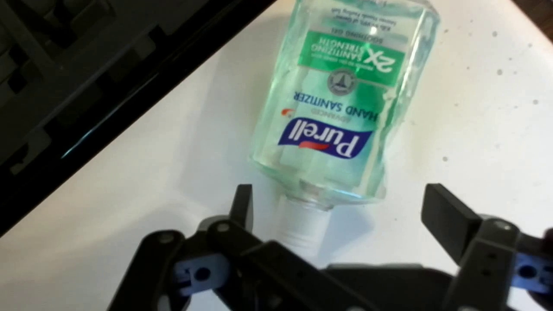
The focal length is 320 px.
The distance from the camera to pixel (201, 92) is 19.9 centimeters.
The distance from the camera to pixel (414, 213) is 18.3 centimeters.
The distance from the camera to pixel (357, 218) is 18.7 centimeters.
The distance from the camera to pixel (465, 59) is 18.6 centimeters.
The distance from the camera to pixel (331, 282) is 7.9 centimeters.
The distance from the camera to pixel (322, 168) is 15.7 centimeters.
